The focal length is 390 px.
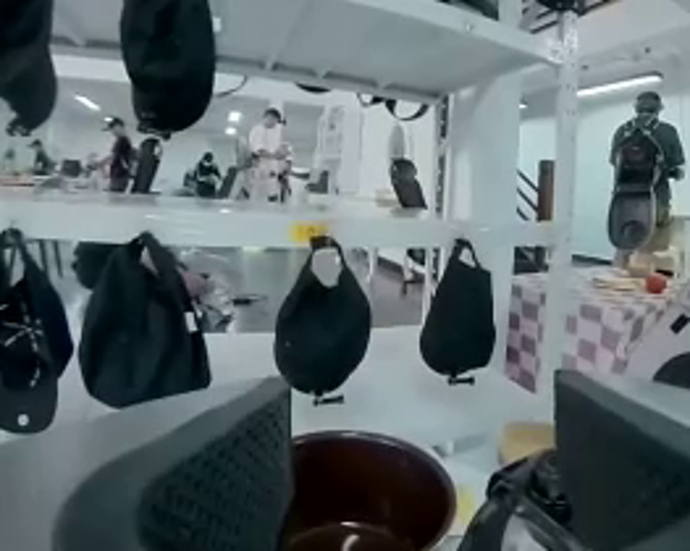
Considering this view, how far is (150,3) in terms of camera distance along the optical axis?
1.455 feet

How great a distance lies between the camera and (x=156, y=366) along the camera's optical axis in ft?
1.757

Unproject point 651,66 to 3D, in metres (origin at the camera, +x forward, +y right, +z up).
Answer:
(3.126, 3.366, 2.197)

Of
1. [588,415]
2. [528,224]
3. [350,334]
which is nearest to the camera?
[588,415]

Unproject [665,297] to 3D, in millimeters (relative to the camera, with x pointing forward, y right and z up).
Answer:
(1144, 1113, -133)

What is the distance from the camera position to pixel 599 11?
114.43 inches

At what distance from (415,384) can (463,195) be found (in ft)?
2.160

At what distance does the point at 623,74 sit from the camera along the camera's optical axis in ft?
11.121

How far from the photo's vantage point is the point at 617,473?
0.066 m

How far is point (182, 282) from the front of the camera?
1.886 ft

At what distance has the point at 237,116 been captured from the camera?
16.352 feet

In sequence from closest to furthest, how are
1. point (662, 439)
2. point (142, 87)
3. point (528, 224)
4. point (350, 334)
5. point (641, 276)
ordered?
point (662, 439) < point (142, 87) < point (350, 334) < point (528, 224) < point (641, 276)

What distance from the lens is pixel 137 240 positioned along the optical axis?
0.547 m

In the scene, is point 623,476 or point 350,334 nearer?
point 623,476

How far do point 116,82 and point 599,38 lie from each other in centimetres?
566.1

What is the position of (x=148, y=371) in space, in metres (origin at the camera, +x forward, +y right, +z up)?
(0.532, -0.264, -0.134)

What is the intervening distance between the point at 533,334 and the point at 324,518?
3.628 feet

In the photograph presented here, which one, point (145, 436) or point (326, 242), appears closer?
point (145, 436)

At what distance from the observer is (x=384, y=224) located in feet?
2.190

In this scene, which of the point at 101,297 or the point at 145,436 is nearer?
the point at 145,436

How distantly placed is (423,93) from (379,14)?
2.176 feet

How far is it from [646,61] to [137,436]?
5.077 meters

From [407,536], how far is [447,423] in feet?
1.159
